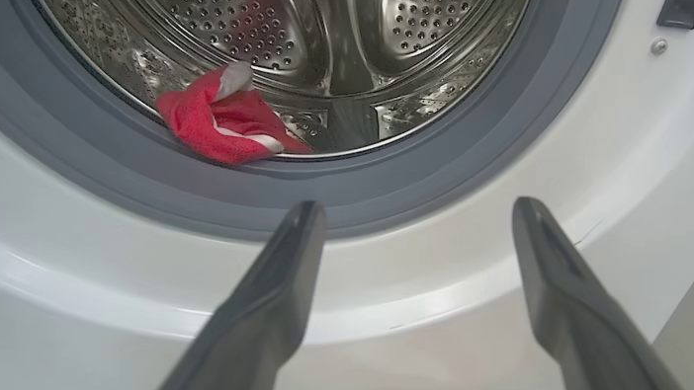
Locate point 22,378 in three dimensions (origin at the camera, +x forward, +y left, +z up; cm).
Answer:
(36.4, 21.5, -12.1)

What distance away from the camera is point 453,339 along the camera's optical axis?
360 mm

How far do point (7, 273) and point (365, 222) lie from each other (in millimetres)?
202

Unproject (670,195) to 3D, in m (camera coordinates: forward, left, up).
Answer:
(0.274, -0.197, -0.002)

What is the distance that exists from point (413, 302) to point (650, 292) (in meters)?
0.173

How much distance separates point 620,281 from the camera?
0.325 metres

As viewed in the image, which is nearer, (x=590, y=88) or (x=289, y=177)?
(x=590, y=88)

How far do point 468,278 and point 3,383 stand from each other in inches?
12.63

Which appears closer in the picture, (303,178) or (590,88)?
(590,88)

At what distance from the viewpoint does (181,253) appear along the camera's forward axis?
1.031ft

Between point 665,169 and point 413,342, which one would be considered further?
point 413,342

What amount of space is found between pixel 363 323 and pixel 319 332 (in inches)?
1.19

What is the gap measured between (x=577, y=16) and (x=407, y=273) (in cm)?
19.7

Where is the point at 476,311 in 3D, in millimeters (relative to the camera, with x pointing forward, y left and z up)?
(339, -89, -81)

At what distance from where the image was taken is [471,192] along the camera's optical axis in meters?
0.295

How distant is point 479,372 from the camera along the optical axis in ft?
1.294

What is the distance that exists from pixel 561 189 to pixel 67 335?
0.318 metres

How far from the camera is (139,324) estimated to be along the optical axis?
0.332 m

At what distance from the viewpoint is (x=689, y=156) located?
0.253m

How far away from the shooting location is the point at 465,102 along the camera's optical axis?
1.010 feet

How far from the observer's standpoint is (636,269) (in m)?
0.317
